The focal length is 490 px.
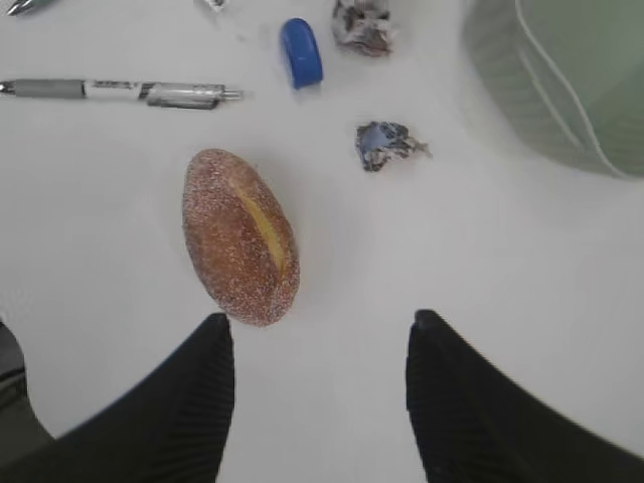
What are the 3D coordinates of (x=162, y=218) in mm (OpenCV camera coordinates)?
(-107, -3, 328)

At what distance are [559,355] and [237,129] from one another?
29.6cm

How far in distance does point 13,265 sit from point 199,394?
0.942 feet

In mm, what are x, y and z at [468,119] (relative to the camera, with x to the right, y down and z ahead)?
(103, -74, 354)

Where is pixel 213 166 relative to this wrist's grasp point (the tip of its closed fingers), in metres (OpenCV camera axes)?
(-0.064, -0.059, 0.171)

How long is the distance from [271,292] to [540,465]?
236mm

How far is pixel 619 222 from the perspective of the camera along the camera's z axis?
0.381 m

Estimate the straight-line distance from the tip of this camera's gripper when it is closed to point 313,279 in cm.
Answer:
22.7

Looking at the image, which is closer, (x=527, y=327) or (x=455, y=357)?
(x=455, y=357)

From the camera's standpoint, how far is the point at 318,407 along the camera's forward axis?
35.8cm

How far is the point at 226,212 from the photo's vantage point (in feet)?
0.907

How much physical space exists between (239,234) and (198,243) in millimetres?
23

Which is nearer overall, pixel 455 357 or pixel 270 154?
pixel 455 357

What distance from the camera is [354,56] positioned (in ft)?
1.104

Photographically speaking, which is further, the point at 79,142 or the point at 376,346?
the point at 376,346

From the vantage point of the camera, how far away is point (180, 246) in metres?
0.331

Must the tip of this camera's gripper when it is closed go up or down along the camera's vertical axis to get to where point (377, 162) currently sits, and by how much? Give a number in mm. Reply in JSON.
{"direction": "up", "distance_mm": 65}

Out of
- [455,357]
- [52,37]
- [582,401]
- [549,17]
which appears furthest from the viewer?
[582,401]

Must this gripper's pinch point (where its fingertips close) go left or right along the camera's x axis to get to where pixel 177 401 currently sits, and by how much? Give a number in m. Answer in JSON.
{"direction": "left", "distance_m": 0.022}

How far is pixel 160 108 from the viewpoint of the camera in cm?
32.0

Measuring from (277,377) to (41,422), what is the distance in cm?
15.7

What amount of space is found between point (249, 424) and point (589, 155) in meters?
0.280

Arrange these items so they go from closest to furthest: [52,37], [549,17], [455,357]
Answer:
[455,357]
[52,37]
[549,17]

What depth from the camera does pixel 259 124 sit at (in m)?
0.331

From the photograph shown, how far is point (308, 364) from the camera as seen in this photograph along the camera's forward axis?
1.161 feet

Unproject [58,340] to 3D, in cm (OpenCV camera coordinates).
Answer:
(-17.3, 7.7, 32.6)

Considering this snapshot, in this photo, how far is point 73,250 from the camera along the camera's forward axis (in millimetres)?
321
